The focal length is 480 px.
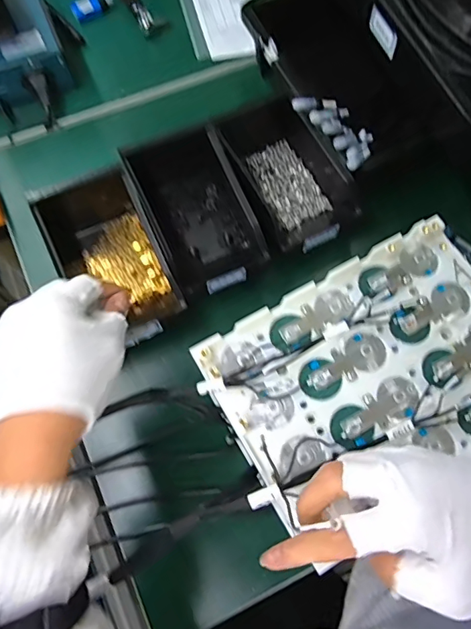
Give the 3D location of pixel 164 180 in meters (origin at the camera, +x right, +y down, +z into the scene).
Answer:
(-0.083, -0.161, 0.597)

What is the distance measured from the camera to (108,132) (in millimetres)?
634

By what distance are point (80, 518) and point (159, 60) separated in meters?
0.62

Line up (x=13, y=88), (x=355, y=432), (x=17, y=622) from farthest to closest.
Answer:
(x=13, y=88) → (x=355, y=432) → (x=17, y=622)

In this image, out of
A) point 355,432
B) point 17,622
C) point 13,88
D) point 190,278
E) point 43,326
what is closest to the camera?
point 17,622

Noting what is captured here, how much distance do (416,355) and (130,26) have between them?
0.63m

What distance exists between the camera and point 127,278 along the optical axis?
0.56m

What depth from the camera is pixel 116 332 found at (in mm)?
341

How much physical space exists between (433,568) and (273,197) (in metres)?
0.44

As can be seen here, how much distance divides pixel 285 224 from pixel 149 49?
0.34 meters

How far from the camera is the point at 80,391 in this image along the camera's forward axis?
0.959 ft

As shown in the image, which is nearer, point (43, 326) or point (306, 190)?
point (43, 326)

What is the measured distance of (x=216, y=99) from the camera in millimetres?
653

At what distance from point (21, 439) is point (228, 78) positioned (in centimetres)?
55.4

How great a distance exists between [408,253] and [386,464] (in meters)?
0.19

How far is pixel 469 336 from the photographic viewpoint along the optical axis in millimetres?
365

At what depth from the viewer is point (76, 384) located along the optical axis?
11.48 inches

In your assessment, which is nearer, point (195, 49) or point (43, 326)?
point (43, 326)

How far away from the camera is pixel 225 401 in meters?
0.35

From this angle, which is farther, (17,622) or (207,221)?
(207,221)

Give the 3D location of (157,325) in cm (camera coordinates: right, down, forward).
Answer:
(-7.9, 1.2, 50.9)

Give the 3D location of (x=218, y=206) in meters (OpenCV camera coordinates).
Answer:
(-0.018, -0.128, 0.583)

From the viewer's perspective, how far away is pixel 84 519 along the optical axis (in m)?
0.27
